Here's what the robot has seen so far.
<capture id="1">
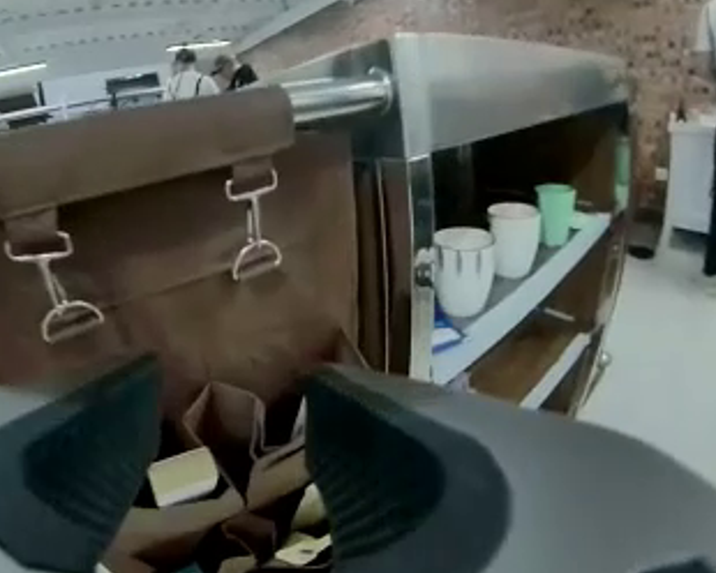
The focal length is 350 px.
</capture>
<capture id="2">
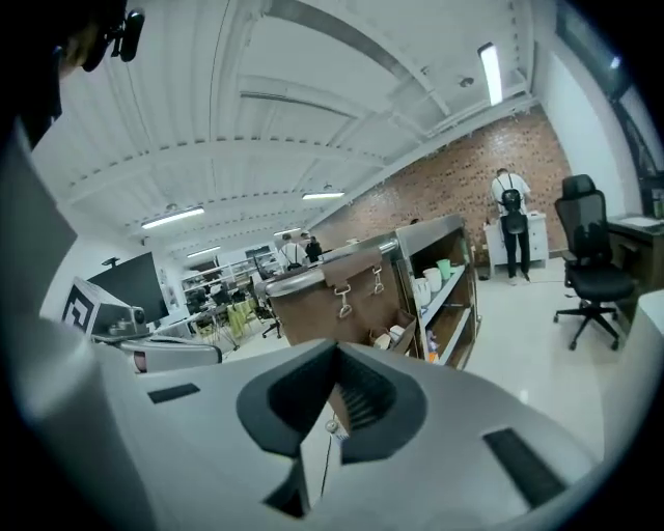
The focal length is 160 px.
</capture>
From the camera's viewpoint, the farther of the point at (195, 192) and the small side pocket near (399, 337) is the point at (195, 192).
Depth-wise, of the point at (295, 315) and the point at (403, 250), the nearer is the point at (295, 315).
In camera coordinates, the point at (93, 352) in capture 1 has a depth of 15 centimetres.
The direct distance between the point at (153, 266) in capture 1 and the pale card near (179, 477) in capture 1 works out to 11 centimetres.
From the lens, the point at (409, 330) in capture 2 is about 34 centimetres away.
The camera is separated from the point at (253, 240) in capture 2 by 479 centimetres.
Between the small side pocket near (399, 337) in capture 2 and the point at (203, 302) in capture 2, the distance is 554 centimetres.
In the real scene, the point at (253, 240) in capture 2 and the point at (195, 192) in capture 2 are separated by 266 centimetres, point to point.
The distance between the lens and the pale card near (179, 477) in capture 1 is 15 centimetres.
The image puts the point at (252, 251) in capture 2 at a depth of 472 centimetres.
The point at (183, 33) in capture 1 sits 348 centimetres from the camera.
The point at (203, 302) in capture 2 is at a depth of 389 centimetres.
